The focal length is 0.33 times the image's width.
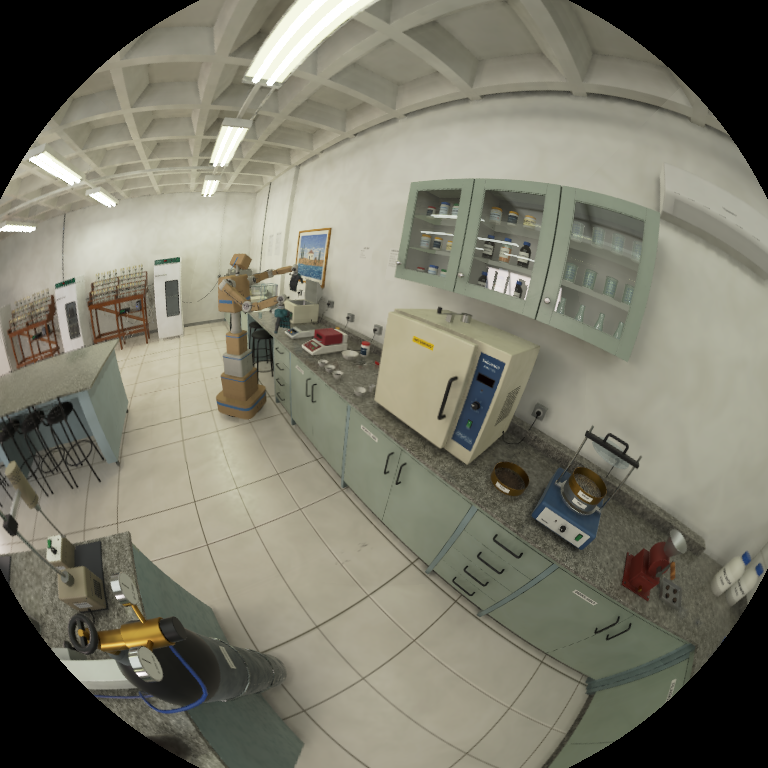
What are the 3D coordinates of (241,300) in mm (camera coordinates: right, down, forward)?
(-1236, -724, 1911)

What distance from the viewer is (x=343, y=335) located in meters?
2.225

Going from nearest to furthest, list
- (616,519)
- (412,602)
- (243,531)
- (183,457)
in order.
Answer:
(616,519) → (412,602) → (243,531) → (183,457)

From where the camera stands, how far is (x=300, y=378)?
2209mm

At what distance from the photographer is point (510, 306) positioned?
1.146 m

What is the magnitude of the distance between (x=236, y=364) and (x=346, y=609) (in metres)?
2.418

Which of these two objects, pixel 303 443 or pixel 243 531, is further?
pixel 303 443

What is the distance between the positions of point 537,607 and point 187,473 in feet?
9.002

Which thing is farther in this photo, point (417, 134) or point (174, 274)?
point (174, 274)

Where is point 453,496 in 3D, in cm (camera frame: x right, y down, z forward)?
(33.9, 54.9, 114.0)

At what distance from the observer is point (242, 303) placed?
6.287ft

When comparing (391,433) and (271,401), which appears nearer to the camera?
(391,433)

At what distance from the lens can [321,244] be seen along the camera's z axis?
2.871 m

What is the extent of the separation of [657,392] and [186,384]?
15.697 ft

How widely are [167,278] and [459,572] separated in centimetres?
636.0

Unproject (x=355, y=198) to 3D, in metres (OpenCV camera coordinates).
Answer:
(-0.308, -2.001, 2.257)

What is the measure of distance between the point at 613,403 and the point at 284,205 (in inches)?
195.62

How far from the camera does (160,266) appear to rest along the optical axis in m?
3.390

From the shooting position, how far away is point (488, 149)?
3.806 ft

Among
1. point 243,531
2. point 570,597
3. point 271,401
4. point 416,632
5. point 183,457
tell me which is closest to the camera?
point 570,597

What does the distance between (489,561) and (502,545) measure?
20.9 centimetres

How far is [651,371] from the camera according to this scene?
83.7 cm

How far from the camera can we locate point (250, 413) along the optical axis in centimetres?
256.2
